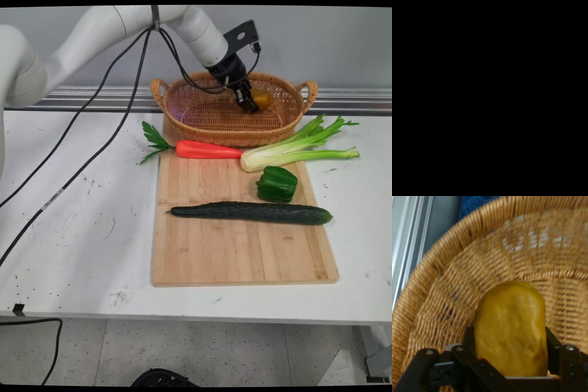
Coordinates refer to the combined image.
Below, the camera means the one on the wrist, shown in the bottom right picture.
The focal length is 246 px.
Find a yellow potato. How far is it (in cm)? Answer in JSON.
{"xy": [511, 328], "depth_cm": 15.0}
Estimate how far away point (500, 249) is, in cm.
22.7
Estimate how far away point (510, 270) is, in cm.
23.7
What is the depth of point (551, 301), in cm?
23.0
